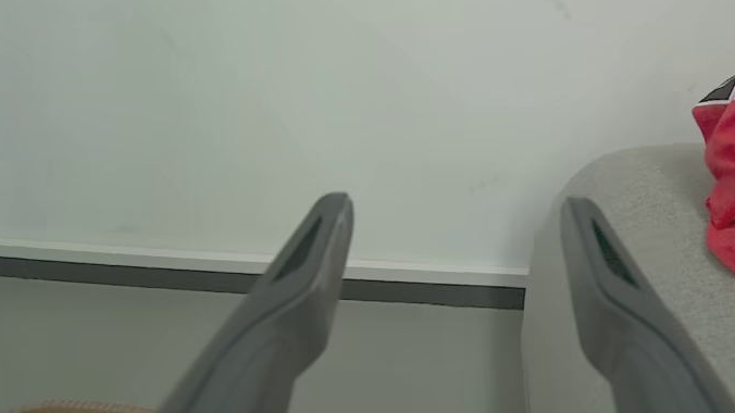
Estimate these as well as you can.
distance camera to the point at [491, 19] = 0.54 m
farthest of the point at [335, 263] and the point at [329, 82] = the point at [329, 82]
the point at [219, 142] depth estimate = 0.69 m
range to the point at [707, 55] = 0.51 m
Euclidean the point at [219, 142]–the point at [185, 41] = 0.13 m
depth to the point at [73, 358] = 0.75 m
the point at [185, 41] depth from viewpoint = 0.63 m
the point at [491, 19] to the point at [73, 358] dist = 0.68 m
